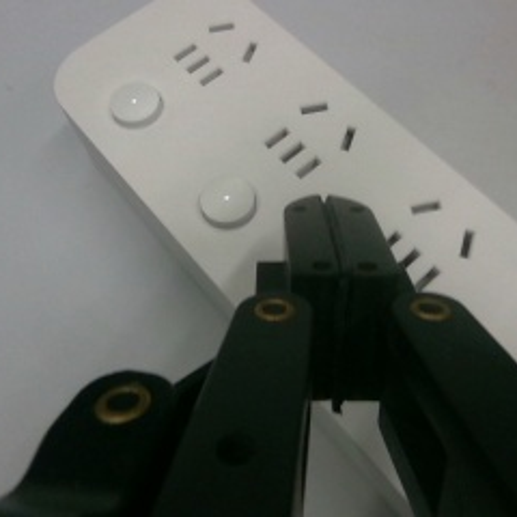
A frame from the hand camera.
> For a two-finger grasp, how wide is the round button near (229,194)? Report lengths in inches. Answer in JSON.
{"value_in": 0.6}
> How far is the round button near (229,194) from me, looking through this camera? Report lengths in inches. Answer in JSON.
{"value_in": 4.8}
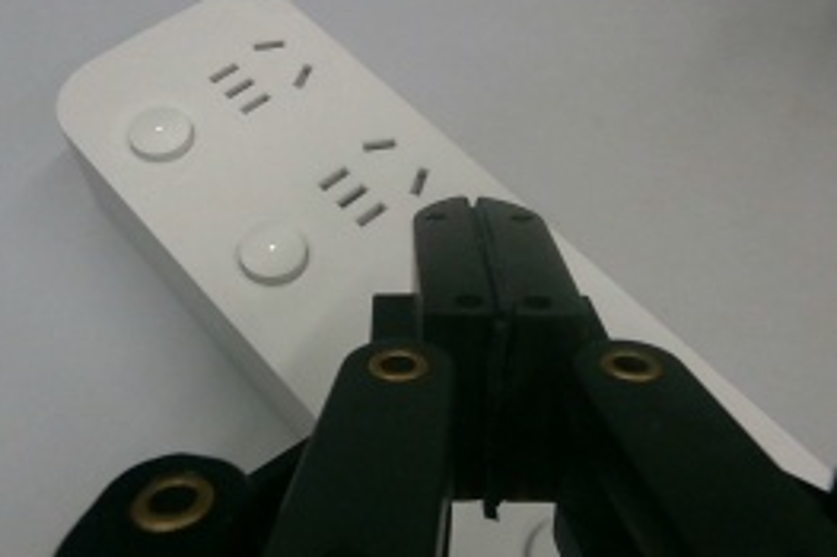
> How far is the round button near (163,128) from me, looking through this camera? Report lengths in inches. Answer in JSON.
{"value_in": 6.4}
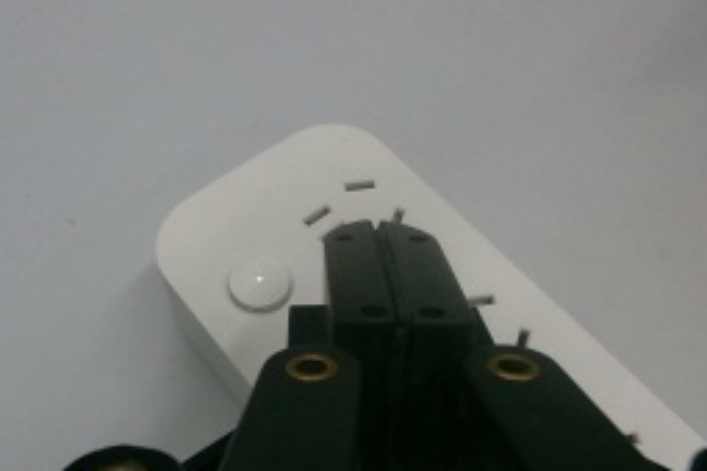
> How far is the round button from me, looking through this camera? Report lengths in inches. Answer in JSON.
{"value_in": 5.6}
